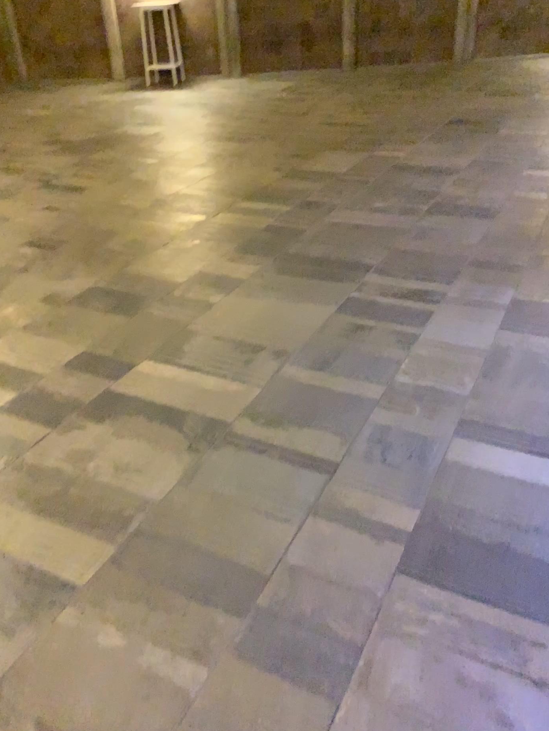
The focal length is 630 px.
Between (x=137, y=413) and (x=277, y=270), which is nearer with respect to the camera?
(x=137, y=413)

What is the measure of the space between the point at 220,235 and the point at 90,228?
38.7 inches

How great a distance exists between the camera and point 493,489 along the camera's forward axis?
200 cm

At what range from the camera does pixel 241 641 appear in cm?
158

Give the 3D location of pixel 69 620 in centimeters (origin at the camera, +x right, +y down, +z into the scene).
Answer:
(-53, 66, 166)

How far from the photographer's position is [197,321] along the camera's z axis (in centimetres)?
312

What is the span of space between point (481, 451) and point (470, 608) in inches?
26.2

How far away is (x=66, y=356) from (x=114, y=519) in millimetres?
1129

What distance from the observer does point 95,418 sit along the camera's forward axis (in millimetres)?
2434

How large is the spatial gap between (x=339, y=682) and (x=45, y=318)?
240 centimetres

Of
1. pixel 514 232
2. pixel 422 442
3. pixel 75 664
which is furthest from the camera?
pixel 514 232

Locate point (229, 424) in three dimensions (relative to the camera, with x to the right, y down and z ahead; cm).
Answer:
(-17, 22, 237)

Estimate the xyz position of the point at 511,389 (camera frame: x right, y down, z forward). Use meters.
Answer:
(0.93, 0.09, 2.48)

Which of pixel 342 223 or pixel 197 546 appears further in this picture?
pixel 342 223

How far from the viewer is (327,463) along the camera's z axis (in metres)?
2.16

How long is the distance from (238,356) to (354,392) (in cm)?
57

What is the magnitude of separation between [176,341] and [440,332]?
4.02ft

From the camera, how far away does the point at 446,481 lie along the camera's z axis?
6.75 ft

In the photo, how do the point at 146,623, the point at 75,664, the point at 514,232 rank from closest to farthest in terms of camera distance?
1. the point at 75,664
2. the point at 146,623
3. the point at 514,232

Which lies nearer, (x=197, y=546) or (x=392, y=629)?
(x=392, y=629)

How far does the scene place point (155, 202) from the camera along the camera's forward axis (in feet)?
16.1

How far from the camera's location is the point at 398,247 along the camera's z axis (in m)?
3.85

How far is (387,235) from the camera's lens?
404cm
